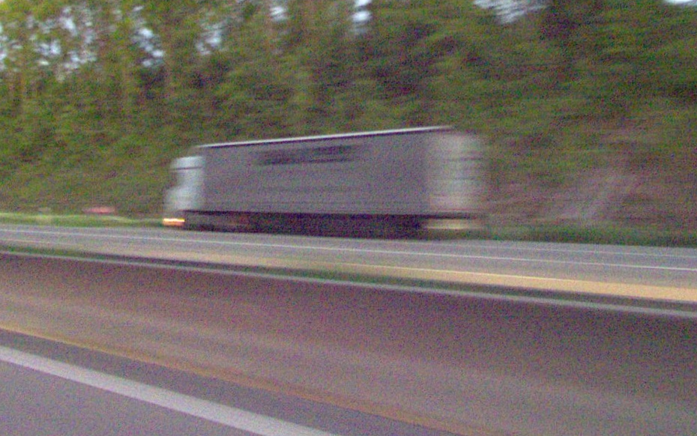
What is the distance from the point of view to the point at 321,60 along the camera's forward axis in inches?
2654

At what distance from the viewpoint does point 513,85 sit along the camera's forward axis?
57787mm

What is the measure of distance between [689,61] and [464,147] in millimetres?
26845

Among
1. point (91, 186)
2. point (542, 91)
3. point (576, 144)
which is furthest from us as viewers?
point (91, 186)

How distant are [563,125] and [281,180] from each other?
22787 millimetres

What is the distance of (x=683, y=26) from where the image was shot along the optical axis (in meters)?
53.6

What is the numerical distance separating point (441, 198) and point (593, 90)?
28714 mm

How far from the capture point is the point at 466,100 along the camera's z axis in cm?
5870

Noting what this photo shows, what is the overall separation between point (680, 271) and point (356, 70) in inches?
2123

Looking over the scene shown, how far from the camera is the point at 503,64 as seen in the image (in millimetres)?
56363

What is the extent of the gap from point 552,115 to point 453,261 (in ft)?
97.4

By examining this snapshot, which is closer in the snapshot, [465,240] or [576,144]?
[465,240]

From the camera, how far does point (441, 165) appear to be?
26978 millimetres

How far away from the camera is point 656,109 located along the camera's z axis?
44.3m

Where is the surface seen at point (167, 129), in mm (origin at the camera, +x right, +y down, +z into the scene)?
(-19171, -9040, 78222)

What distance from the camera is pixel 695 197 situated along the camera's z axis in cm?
3717

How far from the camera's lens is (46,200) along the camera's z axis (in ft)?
241

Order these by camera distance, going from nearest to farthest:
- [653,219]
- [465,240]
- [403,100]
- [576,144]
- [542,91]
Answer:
[465,240] → [653,219] → [576,144] → [542,91] → [403,100]

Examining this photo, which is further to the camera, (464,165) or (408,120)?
(408,120)

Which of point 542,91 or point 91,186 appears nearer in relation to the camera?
point 542,91

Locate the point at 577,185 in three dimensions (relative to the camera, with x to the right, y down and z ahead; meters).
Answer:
(12.58, -1.79, 41.58)

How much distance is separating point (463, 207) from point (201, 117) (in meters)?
49.4

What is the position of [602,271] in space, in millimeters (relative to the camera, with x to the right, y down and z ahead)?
(5626, 1147, 16811)
